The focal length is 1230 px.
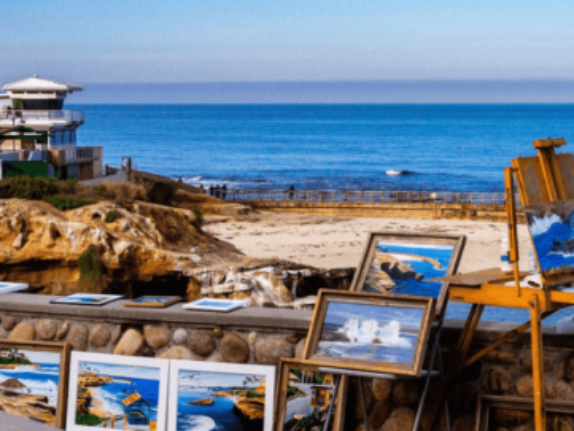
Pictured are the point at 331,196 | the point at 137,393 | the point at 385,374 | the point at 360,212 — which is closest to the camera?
the point at 385,374

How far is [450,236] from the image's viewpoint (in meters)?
7.01

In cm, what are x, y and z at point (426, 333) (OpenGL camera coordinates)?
(73, -62, -640)

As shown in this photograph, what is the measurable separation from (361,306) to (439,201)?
145ft

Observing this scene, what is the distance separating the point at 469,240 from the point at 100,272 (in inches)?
662

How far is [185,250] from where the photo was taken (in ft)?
99.3

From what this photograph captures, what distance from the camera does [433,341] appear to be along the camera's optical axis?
6.73 metres

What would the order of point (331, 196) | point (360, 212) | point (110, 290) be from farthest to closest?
point (331, 196), point (360, 212), point (110, 290)

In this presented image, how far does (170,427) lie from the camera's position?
7.40m

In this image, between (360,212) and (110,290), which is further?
(360,212)

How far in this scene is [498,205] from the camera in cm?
5091

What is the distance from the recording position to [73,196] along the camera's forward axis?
3310cm

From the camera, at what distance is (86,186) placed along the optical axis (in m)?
36.3

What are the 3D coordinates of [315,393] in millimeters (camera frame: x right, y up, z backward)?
(169, -1039, -7180)

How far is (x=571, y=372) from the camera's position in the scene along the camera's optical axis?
6742 millimetres

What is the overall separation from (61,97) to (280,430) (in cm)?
4431

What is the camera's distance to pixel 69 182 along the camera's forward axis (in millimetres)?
35202

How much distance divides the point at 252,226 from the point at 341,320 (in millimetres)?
38468

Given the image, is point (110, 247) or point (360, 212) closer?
point (110, 247)

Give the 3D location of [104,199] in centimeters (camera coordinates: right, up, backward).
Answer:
(-474, 41, -3294)

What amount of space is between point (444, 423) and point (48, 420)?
2447mm

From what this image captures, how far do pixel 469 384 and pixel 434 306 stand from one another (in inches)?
29.0

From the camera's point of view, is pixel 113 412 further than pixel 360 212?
No
